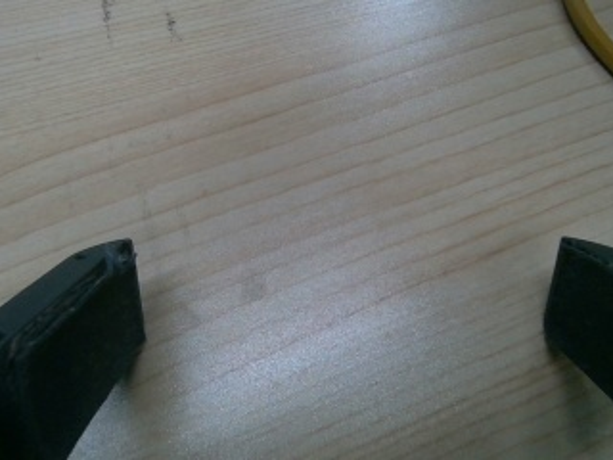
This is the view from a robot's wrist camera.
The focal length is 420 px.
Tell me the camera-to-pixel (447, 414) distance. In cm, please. 10.4
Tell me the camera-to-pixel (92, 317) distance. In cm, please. 7.4
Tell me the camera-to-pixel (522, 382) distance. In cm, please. 10.7
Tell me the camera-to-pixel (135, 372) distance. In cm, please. 10.0
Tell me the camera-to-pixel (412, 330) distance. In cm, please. 11.2
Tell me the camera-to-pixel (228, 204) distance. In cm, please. 12.7
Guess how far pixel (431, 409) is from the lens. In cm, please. 10.4
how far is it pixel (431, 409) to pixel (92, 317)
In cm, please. 8.2
